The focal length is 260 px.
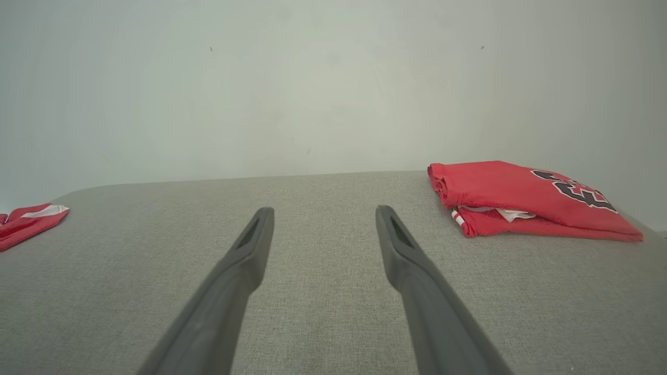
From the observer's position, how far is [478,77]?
53.3cm

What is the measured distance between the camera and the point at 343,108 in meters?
0.589

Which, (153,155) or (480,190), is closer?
(480,190)

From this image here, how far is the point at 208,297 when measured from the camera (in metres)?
0.069

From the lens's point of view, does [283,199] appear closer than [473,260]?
No

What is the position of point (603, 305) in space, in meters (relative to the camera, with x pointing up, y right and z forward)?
(-0.084, 0.228, 0.204)

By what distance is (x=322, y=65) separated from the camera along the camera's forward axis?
0.552 metres

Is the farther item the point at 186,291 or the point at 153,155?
the point at 153,155

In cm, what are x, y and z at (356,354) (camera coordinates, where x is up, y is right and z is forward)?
(-11.3, 1.7, 19.3)

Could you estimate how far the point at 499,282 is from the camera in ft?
0.760

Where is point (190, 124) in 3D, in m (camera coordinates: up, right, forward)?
(0.207, -0.360, 0.639)

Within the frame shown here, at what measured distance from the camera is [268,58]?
555mm

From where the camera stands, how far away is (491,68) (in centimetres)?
52.3

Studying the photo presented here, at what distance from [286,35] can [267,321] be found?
55.8 centimetres

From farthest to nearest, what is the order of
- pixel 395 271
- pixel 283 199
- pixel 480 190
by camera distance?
pixel 283 199 > pixel 480 190 > pixel 395 271

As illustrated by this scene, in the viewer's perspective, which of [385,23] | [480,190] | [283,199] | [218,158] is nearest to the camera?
[480,190]

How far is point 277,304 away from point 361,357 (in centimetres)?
8.6

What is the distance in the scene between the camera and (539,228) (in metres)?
0.279

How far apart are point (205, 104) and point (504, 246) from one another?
0.668 m

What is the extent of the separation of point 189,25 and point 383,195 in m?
0.559

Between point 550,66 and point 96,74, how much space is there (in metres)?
1.041

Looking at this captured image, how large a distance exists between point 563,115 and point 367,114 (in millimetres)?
433

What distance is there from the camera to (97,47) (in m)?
0.572
